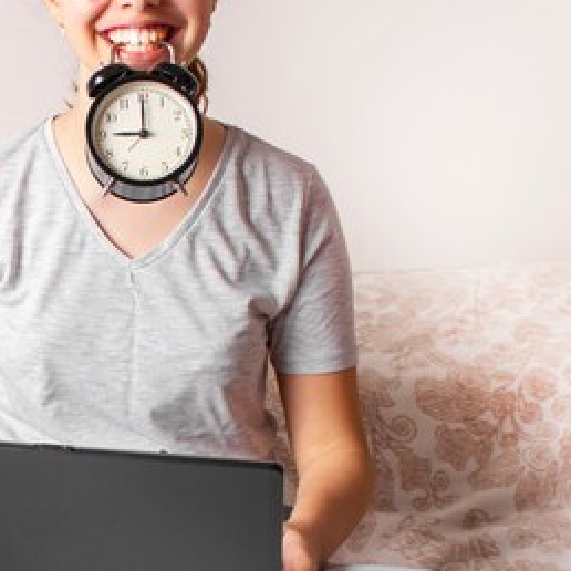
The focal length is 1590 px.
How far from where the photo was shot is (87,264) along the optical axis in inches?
58.4

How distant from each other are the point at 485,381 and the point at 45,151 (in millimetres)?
752

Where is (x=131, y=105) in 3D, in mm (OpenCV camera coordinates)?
(-131, -153, 1354)

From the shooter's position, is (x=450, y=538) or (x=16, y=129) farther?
(x=16, y=129)

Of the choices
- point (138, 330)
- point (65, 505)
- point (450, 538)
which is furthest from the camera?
point (450, 538)

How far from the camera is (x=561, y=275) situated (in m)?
2.27

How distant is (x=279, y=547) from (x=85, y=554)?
159 millimetres

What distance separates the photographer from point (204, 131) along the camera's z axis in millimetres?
1514

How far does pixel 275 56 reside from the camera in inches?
90.5

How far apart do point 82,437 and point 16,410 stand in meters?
0.08

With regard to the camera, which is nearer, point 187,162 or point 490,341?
point 187,162

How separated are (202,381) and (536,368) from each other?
0.70 m

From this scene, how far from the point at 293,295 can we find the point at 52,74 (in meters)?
0.84

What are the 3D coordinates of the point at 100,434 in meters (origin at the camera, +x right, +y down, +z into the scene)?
(-0.18, 0.14, 1.51)

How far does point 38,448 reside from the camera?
120 cm

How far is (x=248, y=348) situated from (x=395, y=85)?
94cm

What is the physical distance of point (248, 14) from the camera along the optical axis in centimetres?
227

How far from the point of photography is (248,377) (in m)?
1.52

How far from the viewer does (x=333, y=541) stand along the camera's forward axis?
1443mm

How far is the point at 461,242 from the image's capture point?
8.02 ft

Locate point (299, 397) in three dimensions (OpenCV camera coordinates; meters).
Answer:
(0.01, 0.11, 1.56)

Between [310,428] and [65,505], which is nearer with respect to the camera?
[65,505]

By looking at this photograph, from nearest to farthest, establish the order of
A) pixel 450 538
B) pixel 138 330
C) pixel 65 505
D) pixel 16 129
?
1. pixel 65 505
2. pixel 138 330
3. pixel 450 538
4. pixel 16 129
